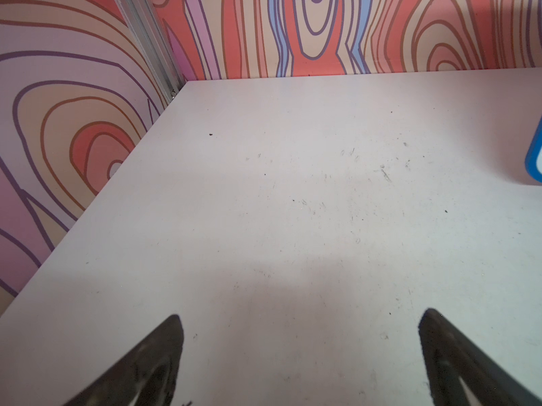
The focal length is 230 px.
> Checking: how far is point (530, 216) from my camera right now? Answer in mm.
Roughly 164 mm from the viewpoint.
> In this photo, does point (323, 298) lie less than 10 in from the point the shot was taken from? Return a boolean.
true
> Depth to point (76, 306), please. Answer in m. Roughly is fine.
The depth is 0.19 m.
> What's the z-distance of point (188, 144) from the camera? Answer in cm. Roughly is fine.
I'd estimate 30 cm.
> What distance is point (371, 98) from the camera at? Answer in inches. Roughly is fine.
12 in or so.
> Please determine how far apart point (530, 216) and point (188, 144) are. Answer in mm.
It's about 348 mm.
